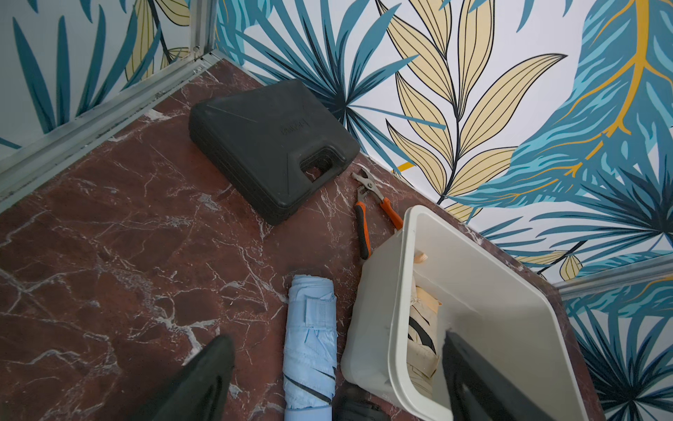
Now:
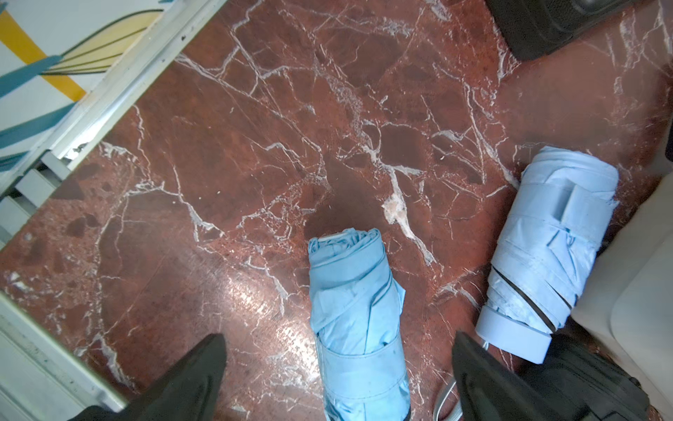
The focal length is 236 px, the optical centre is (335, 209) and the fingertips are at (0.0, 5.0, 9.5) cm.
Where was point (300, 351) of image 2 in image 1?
out of view
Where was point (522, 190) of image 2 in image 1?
[289, 307]
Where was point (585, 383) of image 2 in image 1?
out of view
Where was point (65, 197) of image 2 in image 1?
out of view
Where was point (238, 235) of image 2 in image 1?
out of view
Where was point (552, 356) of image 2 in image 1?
[335, 419]
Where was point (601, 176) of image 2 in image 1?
[322, 286]
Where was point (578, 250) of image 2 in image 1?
[322, 336]
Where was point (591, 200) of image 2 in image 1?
[319, 303]
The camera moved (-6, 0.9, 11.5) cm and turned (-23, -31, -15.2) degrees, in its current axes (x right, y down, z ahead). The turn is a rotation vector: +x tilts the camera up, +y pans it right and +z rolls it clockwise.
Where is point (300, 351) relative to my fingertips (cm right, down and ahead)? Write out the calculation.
In image 1: out of view, so can't triangulate
Estimated depth ≈ 19.8 cm
Right of the camera ≈ -3.0 cm
Down from the camera ≈ 11.2 cm
Offset = (right, down, depth) - fingertips = (-3.0, 11.2, 19.8) - (0.0, 5.0, 9.5) = (-3.0, 6.2, 10.3) cm
Would the fingertips close on that exact spot? no
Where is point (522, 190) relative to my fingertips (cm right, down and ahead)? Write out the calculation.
In image 1: (289, 307)
Lens distortion: small
With the camera's turn undone = (289, 307) rotated by (23, 31, 15.2) degrees = (409, 210)
Parallax in x = 409 - 522 = -113 px
Pixels from centre = 409 - 335 = 74 px
Depth = (focal length × move right - pixels from centre × move ahead) / parallax = (236 × (-6) - 74 × 11.5) / (-113) = (-1416 - 851) / (-113) = -2267 / (-113) = 20.1 cm
Right of the camera = (x - centre x) × depth / focal length = (522 - 335) × 20.1 / 236 = 15.9 cm
Down from the camera = (y - centre y) × depth / focal length = (190 - 209) × 20.1 / 236 = -1.6 cm
Offset = (right, down, depth) - fingertips = (15.9, -1.6, 20.1) - (0.0, 5.0, 9.5) = (15.9, -6.6, 10.6) cm
Would the fingertips close on that exact spot? no
